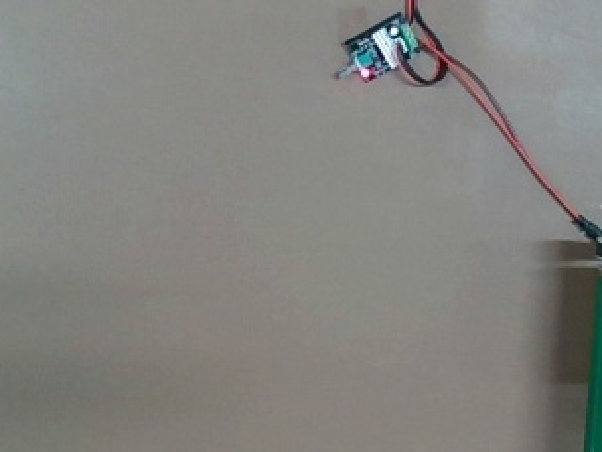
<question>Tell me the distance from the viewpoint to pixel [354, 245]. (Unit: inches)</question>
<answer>23.8</answer>
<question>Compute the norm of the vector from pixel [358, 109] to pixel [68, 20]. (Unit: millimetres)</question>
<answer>231</answer>
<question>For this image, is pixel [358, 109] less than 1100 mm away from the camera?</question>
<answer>Yes</answer>
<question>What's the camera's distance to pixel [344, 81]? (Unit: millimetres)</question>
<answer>592</answer>
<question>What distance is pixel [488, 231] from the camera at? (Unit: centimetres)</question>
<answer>60.4</answer>
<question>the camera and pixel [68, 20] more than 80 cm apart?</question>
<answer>No</answer>
